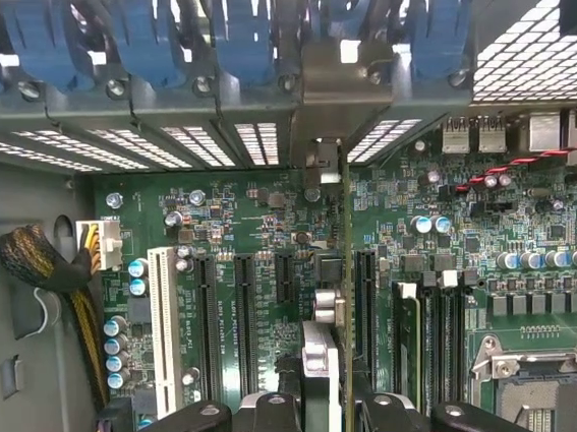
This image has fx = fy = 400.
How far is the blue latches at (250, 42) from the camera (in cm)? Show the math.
Physical span ≈ 1.2 cm
Endpoints: (216, 44), (272, 41)
Apparent span = √((272 − 216)² + (44 − 41)²) = 56 px
Depth = focal length × physical span ÷ apparent span = 400 × 1.2 ÷ 56 = 8.6 cm
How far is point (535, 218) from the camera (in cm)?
20.9
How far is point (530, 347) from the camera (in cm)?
21.3
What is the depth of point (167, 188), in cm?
20.3
